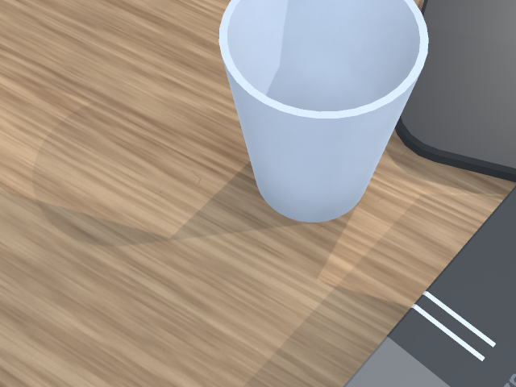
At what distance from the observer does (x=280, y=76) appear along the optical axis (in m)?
0.33

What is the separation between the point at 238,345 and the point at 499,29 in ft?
0.69

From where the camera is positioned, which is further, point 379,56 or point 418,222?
point 418,222

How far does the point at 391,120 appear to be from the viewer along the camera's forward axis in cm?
27.6

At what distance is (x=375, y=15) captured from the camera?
11.76 inches

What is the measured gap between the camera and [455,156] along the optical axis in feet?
1.14

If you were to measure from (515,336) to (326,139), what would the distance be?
0.09m

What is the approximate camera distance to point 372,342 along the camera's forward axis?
31.4 cm

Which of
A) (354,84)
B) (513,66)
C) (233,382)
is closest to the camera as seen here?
(233,382)

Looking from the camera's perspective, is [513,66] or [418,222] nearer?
[418,222]

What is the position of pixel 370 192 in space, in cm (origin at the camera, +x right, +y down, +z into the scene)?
(5.3, -0.1, 35.0)

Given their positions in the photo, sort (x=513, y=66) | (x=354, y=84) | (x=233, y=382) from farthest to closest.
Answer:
(x=513, y=66) > (x=354, y=84) > (x=233, y=382)

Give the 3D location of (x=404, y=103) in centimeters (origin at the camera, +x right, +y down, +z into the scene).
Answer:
(5.4, -3.3, 27.5)

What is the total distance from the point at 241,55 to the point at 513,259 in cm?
12.9

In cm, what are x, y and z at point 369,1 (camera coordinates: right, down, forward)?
(4.4, -7.6, 29.6)

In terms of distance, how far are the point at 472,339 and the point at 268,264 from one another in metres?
0.11

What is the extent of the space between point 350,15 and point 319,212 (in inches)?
3.37

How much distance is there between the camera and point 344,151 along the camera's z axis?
279 millimetres

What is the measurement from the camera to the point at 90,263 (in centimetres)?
33.4

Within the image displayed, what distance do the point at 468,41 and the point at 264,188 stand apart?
138mm

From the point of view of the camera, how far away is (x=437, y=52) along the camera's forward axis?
1.245 ft

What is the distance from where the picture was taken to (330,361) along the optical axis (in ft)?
1.02

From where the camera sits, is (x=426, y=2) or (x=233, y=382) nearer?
(x=233, y=382)
